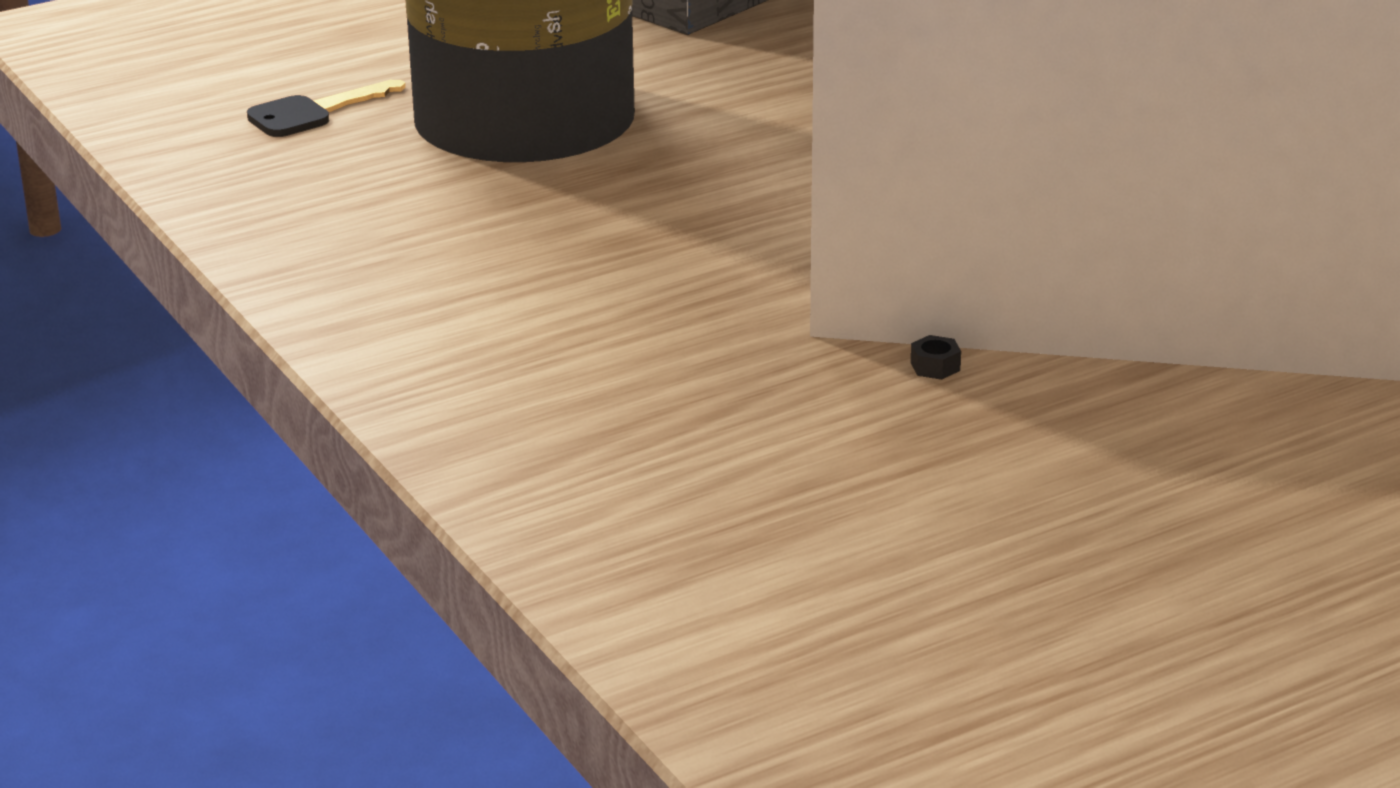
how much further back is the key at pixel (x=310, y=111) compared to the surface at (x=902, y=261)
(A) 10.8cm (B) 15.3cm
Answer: (B)
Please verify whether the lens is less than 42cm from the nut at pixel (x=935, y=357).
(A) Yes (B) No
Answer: (B)
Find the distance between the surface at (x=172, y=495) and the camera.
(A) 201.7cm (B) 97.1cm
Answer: (A)
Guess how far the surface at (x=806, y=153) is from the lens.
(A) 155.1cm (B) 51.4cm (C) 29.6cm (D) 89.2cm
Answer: (D)
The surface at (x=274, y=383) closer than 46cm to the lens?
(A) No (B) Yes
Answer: (A)
